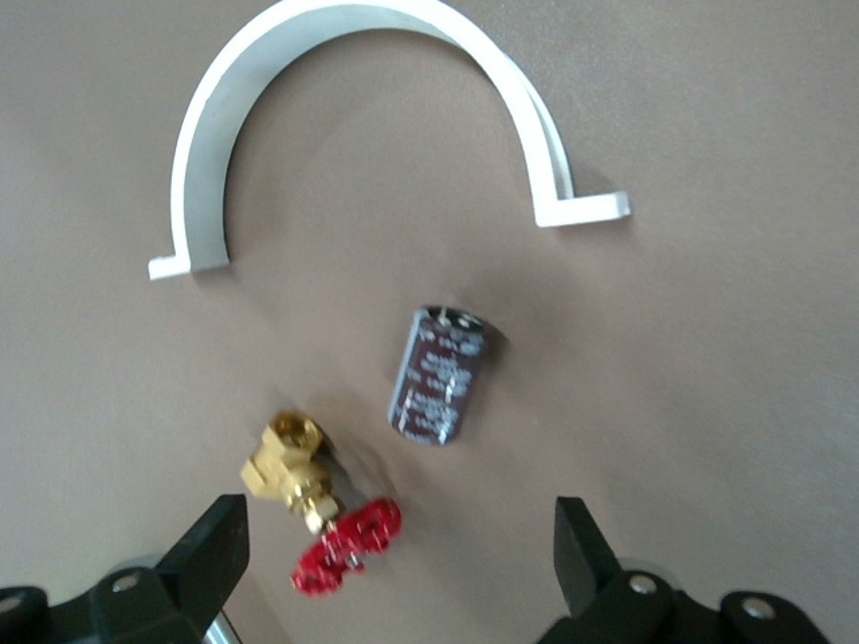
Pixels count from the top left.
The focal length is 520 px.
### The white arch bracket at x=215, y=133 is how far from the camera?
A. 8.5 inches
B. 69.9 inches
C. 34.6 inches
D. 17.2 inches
A

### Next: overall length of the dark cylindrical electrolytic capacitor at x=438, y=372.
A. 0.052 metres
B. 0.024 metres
A

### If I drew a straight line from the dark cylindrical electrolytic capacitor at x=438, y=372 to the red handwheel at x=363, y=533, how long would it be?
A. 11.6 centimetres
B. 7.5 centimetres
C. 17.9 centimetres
B

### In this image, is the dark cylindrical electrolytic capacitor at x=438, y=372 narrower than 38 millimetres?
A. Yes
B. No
A

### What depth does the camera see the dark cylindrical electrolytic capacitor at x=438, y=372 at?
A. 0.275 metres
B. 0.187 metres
B

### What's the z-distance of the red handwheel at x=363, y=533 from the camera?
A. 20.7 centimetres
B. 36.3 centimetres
A

